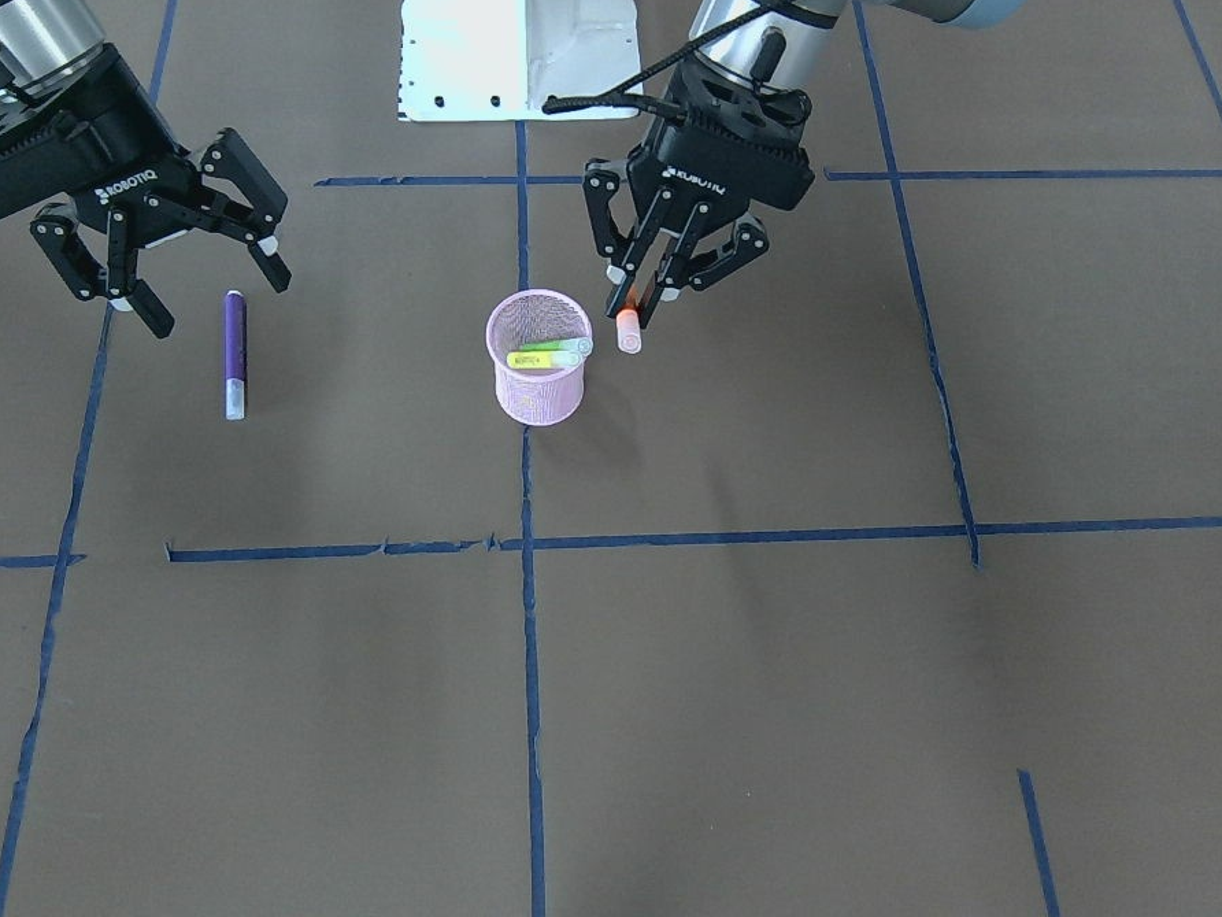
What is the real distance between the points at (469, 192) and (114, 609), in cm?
52.0
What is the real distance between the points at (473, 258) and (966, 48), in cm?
64.0
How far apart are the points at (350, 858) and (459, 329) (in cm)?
47.2
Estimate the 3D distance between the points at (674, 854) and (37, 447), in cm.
65.5
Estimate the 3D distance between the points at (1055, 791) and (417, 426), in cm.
62.4
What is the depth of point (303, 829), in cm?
73.2
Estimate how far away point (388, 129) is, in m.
1.016
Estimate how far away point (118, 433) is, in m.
0.857
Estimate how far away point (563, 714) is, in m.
0.778
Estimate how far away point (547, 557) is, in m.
0.830
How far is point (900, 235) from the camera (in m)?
0.987
